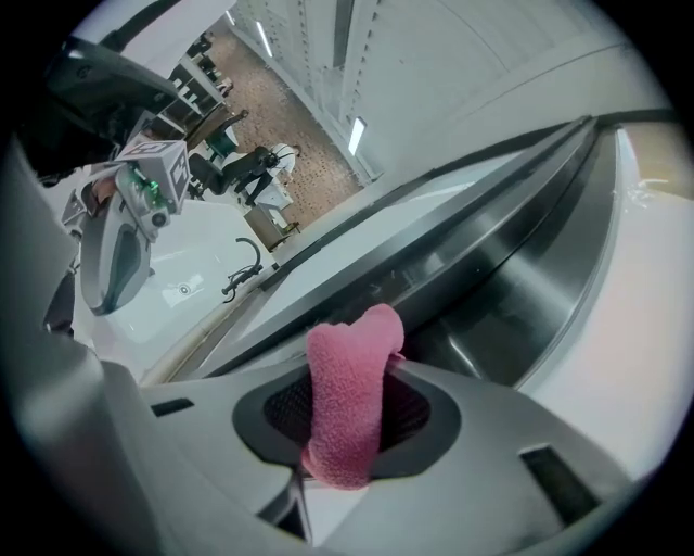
[request] Camera distance of pixel <259, 292>? Measure in m. Round it. Tell me briefly.
[reply] The estimated depth of pixel <259, 292> from the camera is 1.7 meters.
[request] Which one is deeper in the image, pixel <448, 167> or pixel <291, 133>? Tell me briefly.
[reply] Seen from the camera, of pixel <291, 133> and pixel <448, 167> the further one is pixel <291, 133>.
[request] In this photo, does pixel <333, 140> lie less than 4.4 meters from the point the shot was taken from?
[reply] Yep.
[request] For this image, determine the depth of pixel <253, 237>. Measure in m. Round it. Tell me briefly.
[reply] Pixel <253, 237> has a depth from the camera of 1.4 meters.
[request] Depth estimate for pixel <399, 142>, please. Measure in m. Round it. Tell me briefly.
[reply] Pixel <399, 142> is at a depth of 1.9 meters.
[request] how far away is pixel <291, 133> from pixel <333, 140>
Measure in m. Round it. Tell me briefly.
[reply] The 3D distance between pixel <333, 140> and pixel <291, 133> comes to 1.0 meters.
[request] Pixel <400, 267>: more than 0.3 meters from the lens or not?
[reply] Nope.
